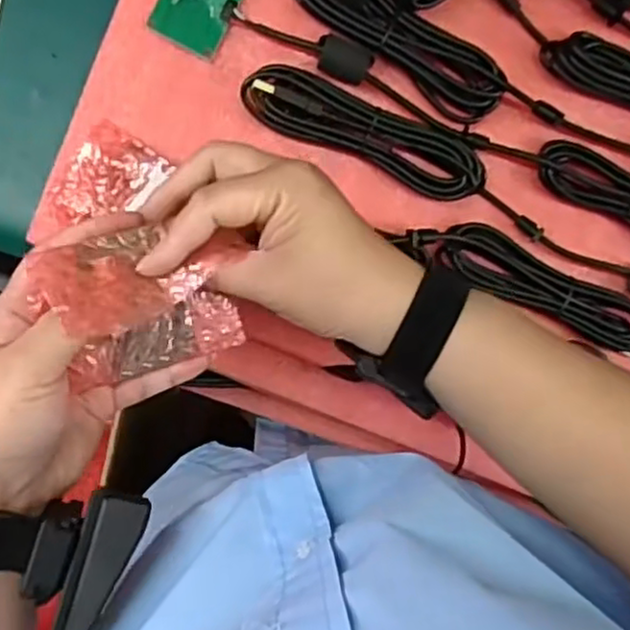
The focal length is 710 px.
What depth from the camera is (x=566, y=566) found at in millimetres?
378

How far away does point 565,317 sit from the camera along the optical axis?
18.25 inches

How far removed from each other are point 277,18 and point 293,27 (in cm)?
1.1

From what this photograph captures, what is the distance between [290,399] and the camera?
0.50m

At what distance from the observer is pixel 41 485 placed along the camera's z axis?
1.037ft

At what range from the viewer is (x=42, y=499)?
0.32 metres

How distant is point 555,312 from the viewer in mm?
463

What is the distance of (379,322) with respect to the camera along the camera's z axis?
334 mm

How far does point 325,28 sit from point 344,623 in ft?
1.14

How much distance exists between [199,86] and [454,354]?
241 mm

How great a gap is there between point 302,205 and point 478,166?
17.3cm

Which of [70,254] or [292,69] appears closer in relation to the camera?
[70,254]

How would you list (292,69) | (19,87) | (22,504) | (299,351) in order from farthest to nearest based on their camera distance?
(19,87) > (299,351) > (292,69) > (22,504)

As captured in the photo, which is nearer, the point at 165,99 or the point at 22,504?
the point at 22,504

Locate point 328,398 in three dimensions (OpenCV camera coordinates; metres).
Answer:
(0.009, 0.058, 0.496)

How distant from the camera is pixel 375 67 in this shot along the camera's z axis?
1.458 feet

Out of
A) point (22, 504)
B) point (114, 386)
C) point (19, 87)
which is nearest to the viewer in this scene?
point (22, 504)

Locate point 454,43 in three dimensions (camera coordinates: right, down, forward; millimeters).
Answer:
(85, -165, 445)

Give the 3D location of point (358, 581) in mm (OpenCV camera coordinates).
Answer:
(14, 89, 236)

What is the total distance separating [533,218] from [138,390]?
0.28 meters

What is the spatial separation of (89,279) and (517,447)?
0.700ft

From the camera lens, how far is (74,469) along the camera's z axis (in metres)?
0.33

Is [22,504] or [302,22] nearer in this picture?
[22,504]
